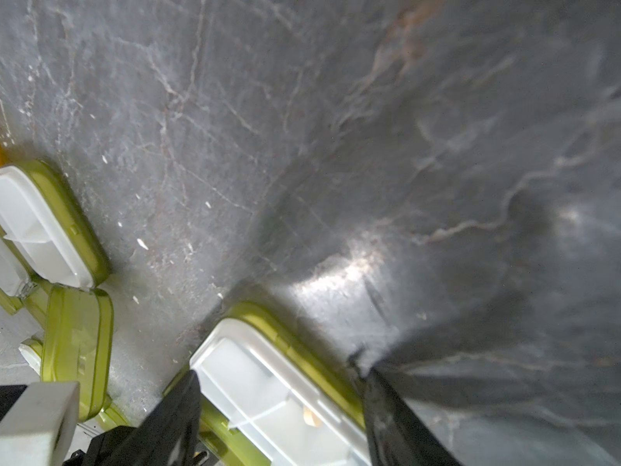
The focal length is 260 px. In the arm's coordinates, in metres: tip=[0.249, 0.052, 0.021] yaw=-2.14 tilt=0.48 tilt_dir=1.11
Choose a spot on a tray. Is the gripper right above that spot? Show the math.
Tray: at (261, 387)
Where the gripper would land: (288, 379)
Gap right in the picture ≈ -0.013 m
Gap up in the picture ≈ -0.017 m
Picture right, in the arm's axes = (cos(yaw), sin(yaw)) = (cos(-2.14), sin(-2.14)) = (-0.539, -0.842)
Picture up, in the arm's axes = (-sin(yaw), cos(yaw)) = (0.842, -0.539)
Move = gap right * picture right + gap up * picture up = -0.013 * (-0.539, -0.842) + (-0.017) * (0.842, -0.539) = (-0.007, 0.020) m
Goal = tip + move = (0.249, 0.052) + (-0.007, 0.020) = (0.242, 0.072) m
Distance to move = sqrt((-0.007)^2 + 0.020^2) = 0.021 m
Lined up (within 0.02 m)? 0.021 >= 0.02, so no
